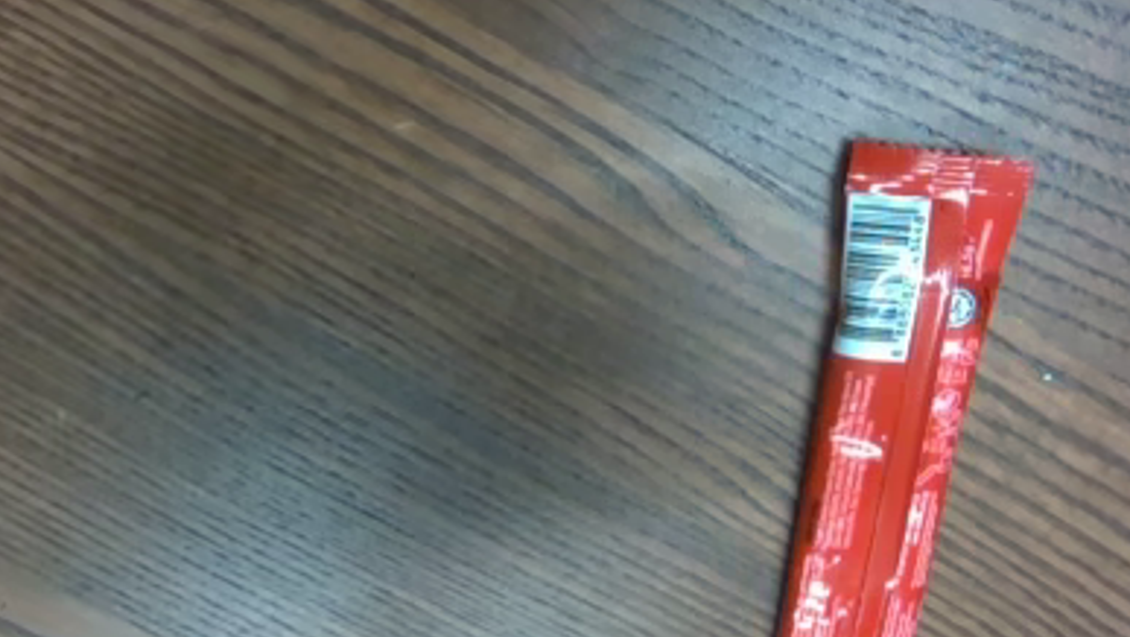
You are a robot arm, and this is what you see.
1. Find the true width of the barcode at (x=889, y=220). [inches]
about 0.6 inches
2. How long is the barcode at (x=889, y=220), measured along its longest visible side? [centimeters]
about 3.3 centimeters
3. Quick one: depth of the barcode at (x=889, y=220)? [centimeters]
about 18.8 centimeters
